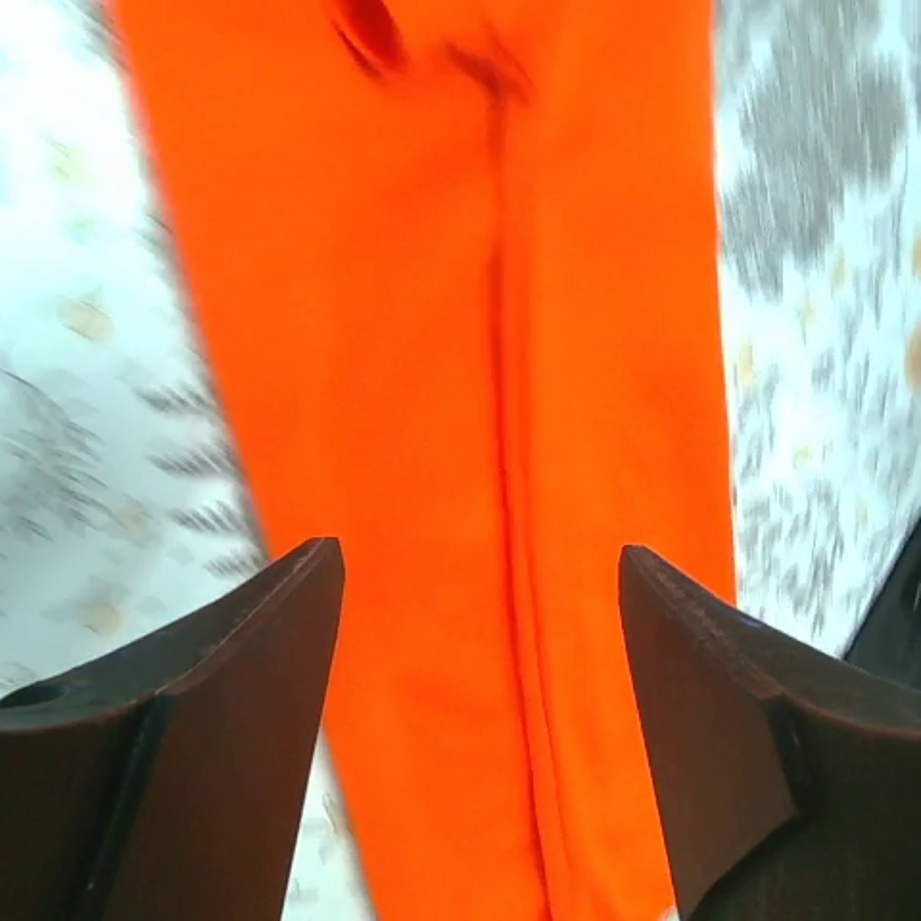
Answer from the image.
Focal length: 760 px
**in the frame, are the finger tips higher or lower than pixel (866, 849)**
Higher.

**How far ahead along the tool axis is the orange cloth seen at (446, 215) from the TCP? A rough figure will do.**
~143 millimeters.

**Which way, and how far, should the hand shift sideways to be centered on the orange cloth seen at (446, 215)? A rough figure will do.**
Left: 12 millimeters.

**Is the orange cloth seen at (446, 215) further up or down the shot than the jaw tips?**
Up.

